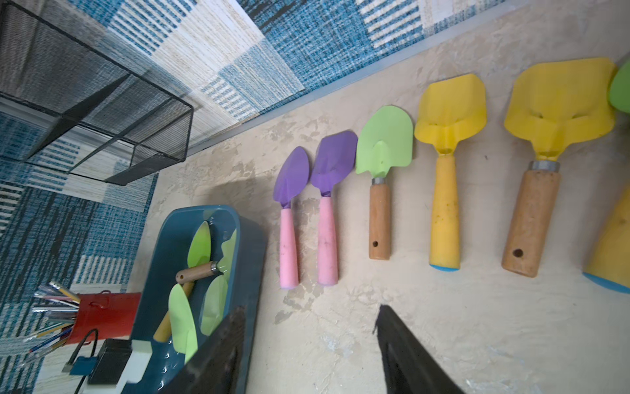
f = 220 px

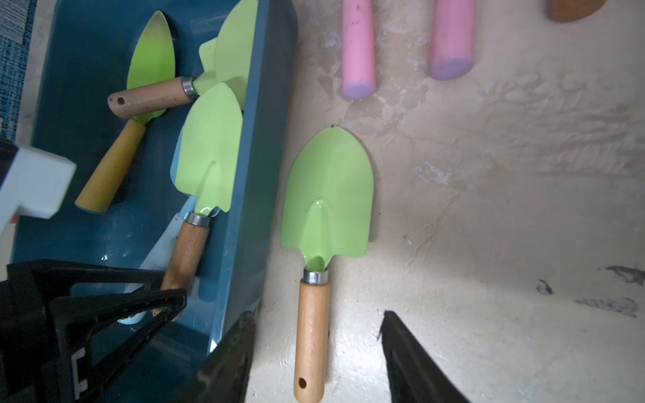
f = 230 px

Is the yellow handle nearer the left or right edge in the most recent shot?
left
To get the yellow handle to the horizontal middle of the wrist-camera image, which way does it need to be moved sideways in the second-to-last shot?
left
